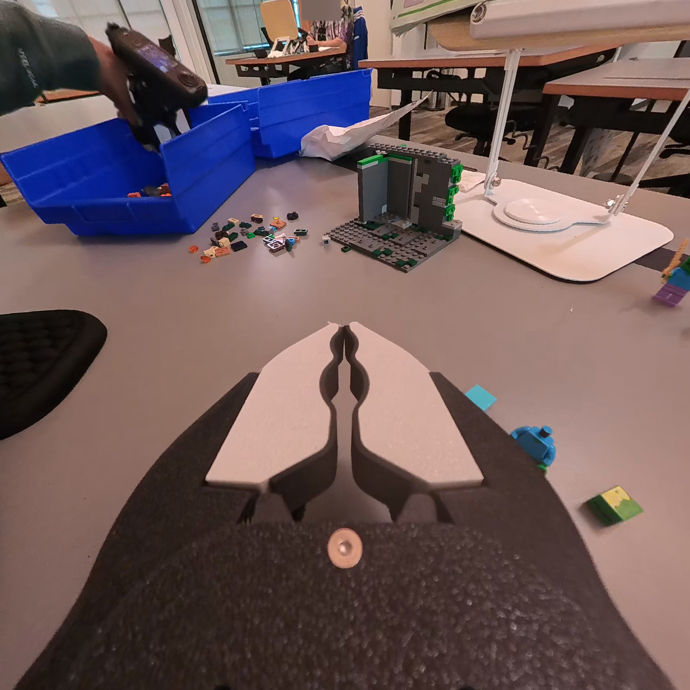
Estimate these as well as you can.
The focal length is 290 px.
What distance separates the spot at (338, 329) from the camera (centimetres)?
11.9 cm
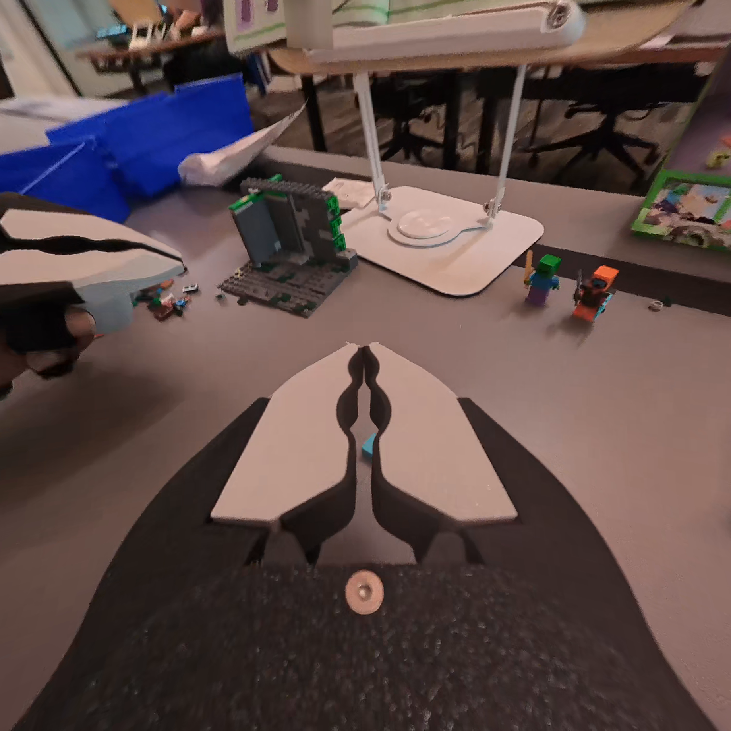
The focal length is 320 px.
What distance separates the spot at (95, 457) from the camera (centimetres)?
23.4 cm
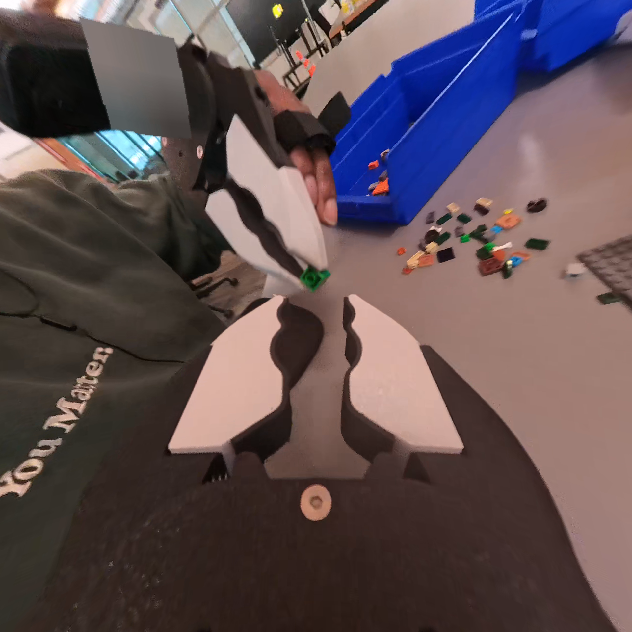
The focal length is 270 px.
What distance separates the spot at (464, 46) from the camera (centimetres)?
39.0 cm
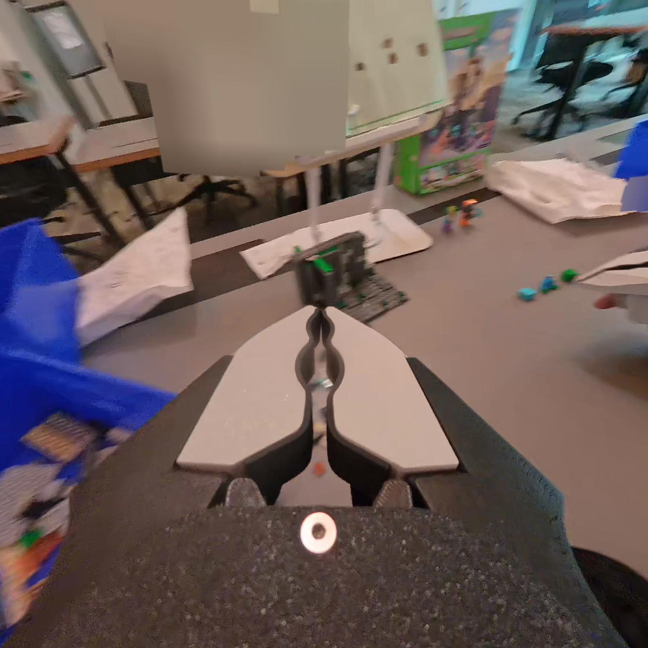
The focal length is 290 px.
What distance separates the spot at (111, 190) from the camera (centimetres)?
300.3 cm
